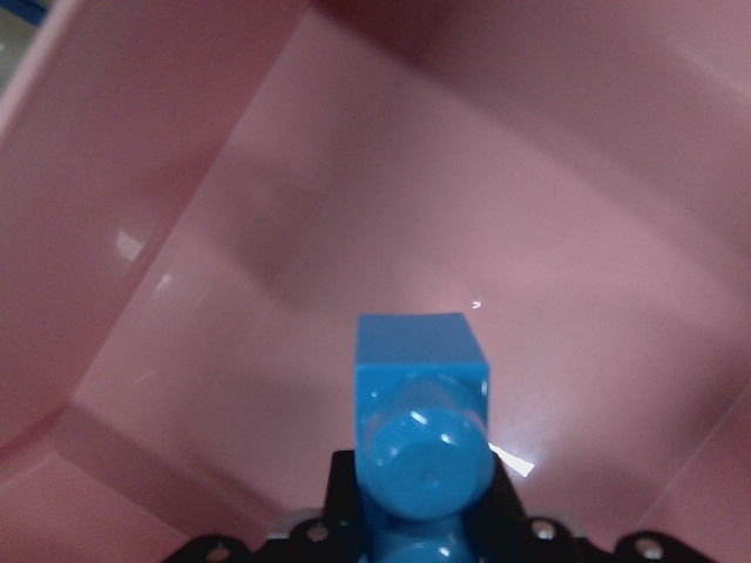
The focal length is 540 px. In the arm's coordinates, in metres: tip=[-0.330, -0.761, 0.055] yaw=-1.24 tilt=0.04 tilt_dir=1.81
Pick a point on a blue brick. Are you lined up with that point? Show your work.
Blue brick: pixel (419, 399)
Going straight down, the gripper lands at: (420, 478)
Gap right in the picture ≈ -0.001 m
Gap up in the picture ≈ 0.033 m
Picture right, in the arm's axes = (cos(yaw), sin(yaw)) = (cos(-1.24), sin(-1.24)) = (0.325, -0.946)
Picture up, in the arm's axes = (-sin(yaw), cos(yaw)) = (0.946, 0.325)
Move = gap right × picture right + gap up × picture up = -0.001 × (0.325, -0.946) + 0.033 × (0.946, 0.325) = (0.031, 0.012) m
New position = tip + move = (-0.330, -0.761) + (0.031, 0.012) = (-0.299, -0.749) m
Distance to move = √(0.031² + 0.012²) = 0.033 m
Lined up (within 0.02 m)? 0.033 ≥ 0.02, so no
